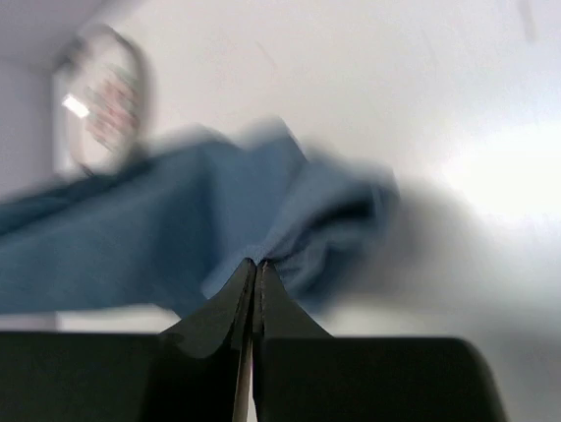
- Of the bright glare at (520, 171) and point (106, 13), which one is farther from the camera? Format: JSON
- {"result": "point (106, 13)"}
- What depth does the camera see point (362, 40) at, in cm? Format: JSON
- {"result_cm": 28.4}
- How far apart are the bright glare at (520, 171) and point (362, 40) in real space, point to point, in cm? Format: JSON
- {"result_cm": 14.4}
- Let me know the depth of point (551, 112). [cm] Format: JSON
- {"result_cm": 20.5}
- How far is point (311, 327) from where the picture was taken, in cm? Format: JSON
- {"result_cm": 8.4}
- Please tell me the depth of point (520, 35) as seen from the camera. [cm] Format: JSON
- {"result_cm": 21.9}
